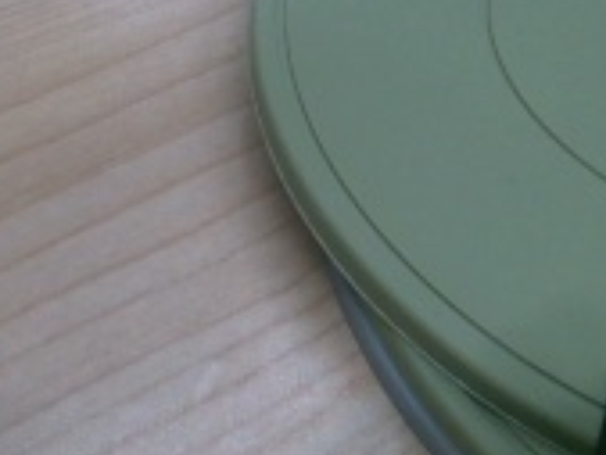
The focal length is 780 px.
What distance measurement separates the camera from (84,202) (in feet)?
0.42

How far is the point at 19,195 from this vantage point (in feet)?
0.42

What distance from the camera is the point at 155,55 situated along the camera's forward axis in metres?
0.15

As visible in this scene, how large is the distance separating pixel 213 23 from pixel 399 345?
78mm

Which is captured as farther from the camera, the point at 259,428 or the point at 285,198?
the point at 285,198

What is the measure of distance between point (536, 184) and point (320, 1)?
45 mm

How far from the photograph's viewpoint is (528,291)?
10.5 cm

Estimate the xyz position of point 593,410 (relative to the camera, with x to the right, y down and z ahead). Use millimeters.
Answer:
(33, 21, 97)

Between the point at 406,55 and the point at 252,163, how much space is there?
3.1cm

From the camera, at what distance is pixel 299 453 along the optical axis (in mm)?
112

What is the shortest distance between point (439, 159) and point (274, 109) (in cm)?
2.6

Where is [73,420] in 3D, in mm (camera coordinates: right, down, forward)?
(-33, 28, 108)

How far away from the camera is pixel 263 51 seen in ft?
0.41

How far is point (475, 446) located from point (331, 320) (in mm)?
29

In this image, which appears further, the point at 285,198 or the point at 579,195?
the point at 285,198

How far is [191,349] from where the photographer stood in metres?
0.12

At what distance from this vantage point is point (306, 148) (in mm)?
114

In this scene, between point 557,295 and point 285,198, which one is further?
point 285,198

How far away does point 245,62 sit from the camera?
0.15m

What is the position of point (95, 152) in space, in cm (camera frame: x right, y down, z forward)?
(-3.7, -1.3, 13.5)

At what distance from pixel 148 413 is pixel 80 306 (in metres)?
0.02
